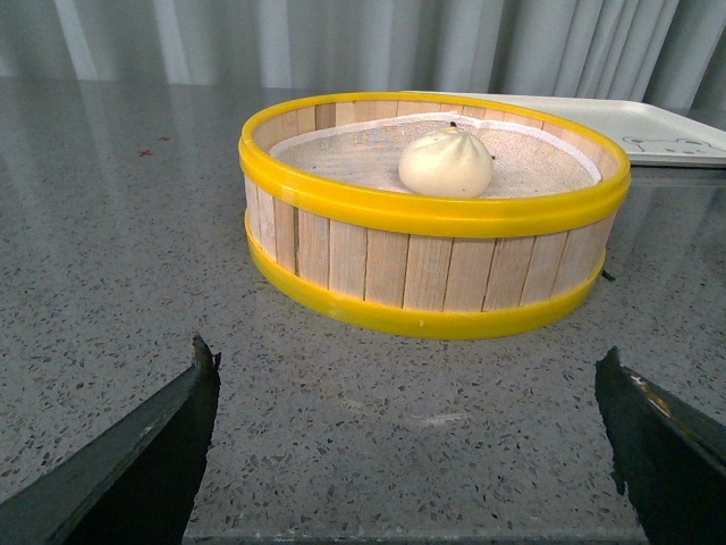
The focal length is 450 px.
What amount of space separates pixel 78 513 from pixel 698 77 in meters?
0.942

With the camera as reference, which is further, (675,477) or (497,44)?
(497,44)

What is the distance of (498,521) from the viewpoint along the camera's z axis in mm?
134

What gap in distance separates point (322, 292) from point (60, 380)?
110 millimetres

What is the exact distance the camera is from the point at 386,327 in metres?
0.207

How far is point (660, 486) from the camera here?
8.1 cm

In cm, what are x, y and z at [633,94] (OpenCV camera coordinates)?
(43.9, -29.8, 72.6)

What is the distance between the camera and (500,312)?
20.1 cm

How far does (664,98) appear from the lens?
2.449 feet

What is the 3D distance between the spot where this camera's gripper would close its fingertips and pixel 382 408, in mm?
73

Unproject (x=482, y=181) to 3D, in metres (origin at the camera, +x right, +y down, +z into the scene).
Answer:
(0.072, -0.059, 0.272)

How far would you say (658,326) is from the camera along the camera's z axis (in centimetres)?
22.1

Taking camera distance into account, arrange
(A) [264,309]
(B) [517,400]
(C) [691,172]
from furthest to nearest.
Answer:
(C) [691,172], (A) [264,309], (B) [517,400]

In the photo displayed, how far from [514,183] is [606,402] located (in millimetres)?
234

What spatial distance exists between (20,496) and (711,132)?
713 mm

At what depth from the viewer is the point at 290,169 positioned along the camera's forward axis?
0.197 metres

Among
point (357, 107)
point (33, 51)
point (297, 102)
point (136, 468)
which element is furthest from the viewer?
point (33, 51)

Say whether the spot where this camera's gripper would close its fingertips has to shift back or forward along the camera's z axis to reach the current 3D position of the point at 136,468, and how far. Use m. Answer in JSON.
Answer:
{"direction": "back", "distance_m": 0.033}

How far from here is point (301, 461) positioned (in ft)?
0.489

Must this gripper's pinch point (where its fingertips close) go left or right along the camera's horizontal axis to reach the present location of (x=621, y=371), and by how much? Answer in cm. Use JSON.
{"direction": "right", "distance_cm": 4.4}

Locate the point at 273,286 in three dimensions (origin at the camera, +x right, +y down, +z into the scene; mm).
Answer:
(-46, 4, 238)

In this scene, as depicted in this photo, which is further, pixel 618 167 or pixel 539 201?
pixel 618 167

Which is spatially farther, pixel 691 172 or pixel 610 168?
pixel 691 172

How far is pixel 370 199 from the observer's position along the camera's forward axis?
179 mm

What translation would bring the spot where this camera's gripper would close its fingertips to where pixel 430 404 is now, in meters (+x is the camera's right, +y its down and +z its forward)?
(0.017, 0.026, 0.071)

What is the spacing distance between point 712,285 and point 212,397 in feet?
0.930

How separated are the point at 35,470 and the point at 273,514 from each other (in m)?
0.078
